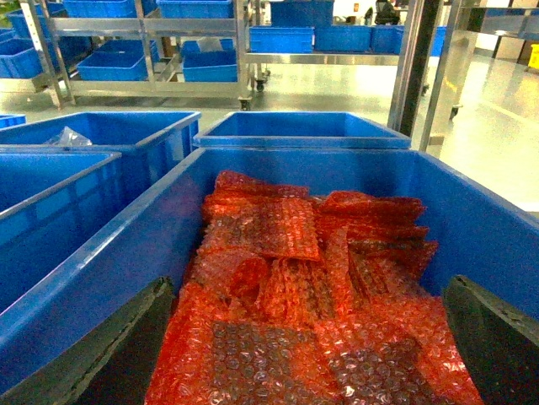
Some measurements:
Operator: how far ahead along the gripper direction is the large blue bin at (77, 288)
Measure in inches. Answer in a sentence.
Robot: Along where the gripper points, the separation between its tips and the large blue bin at (77, 288) is 2.8in.
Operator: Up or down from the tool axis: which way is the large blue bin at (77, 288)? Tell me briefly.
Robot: It's down in the gripper's frame.
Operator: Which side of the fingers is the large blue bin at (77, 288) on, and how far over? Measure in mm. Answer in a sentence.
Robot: I need to move sideways to line up with the large blue bin at (77, 288), and the move is 127mm to the left.
